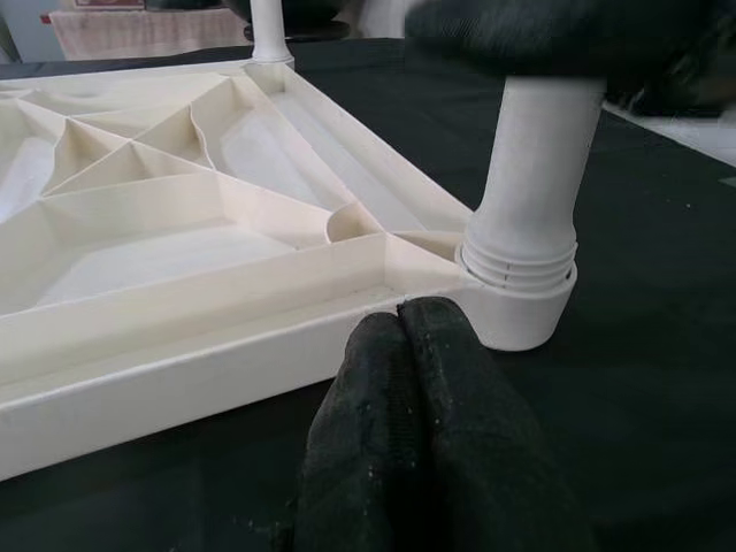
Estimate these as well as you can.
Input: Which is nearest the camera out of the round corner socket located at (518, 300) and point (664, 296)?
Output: The round corner socket located at (518, 300)
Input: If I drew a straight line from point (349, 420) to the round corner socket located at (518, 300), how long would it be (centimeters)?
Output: 14.5 cm
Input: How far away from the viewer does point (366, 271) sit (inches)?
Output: 8.6 in
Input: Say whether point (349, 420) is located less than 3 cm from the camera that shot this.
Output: No
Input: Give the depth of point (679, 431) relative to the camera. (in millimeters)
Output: 179 mm
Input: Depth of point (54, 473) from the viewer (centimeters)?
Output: 17.0 cm
